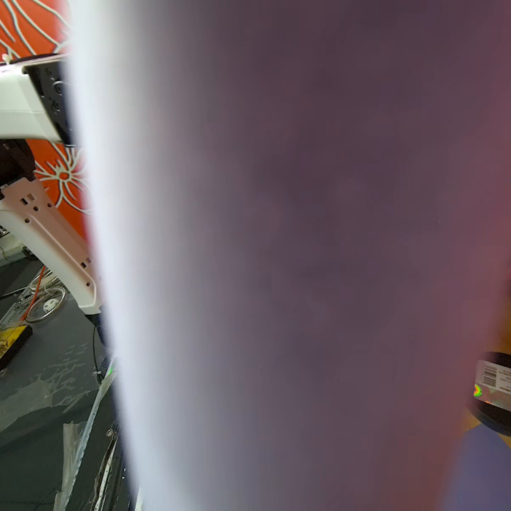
**Question:** Figure out the three-component gripper-frame offset to the black disc at pixel (500, 419). In cm, please. Return JSON. Use signs: + is right and up and forward.
**Answer:** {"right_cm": 26, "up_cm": -19, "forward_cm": 13}

